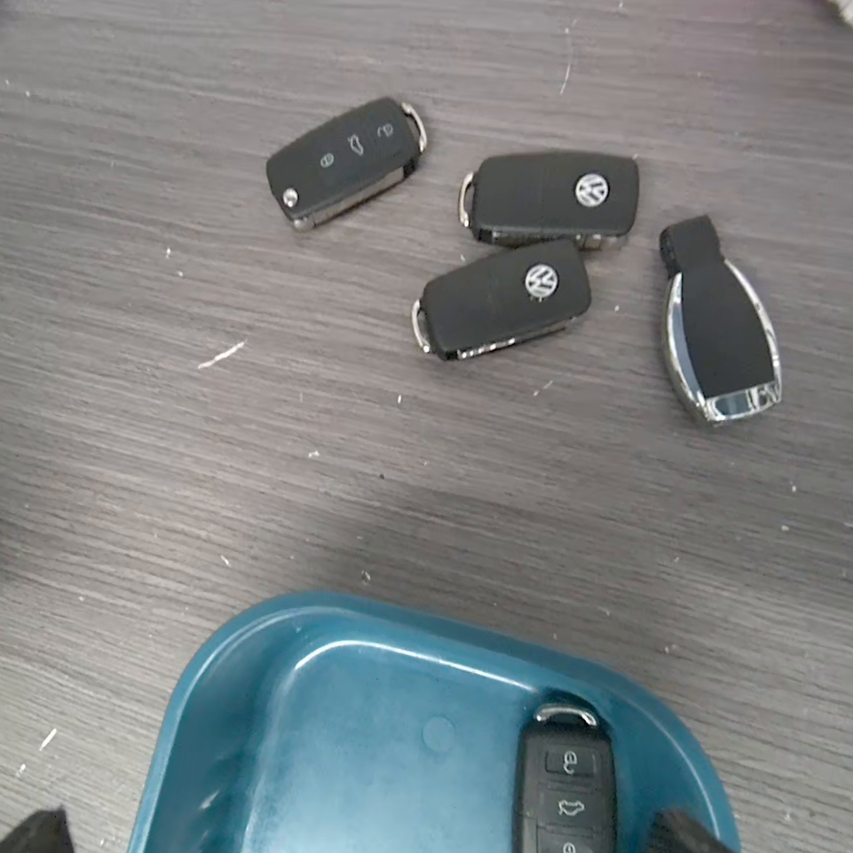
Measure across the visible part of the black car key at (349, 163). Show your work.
Real size ≈ 3.5 cm
Edge pixels: (328, 122), (368, 198)
Size in pixels = sqrt((368 - 328)^2 + (198 - 122)^2) = 86 px
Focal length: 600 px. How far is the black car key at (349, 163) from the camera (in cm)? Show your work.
Depth = focal length * real size / size in pixels = 600 * 3.5 / 86 = 24.4 cm
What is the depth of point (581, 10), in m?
0.260
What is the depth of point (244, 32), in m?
0.290
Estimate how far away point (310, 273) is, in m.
0.267
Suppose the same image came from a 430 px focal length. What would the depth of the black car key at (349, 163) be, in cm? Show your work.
Depth = focal length * real size / size in pixels = 430 * 3.5 / 86 = 17.5 cm
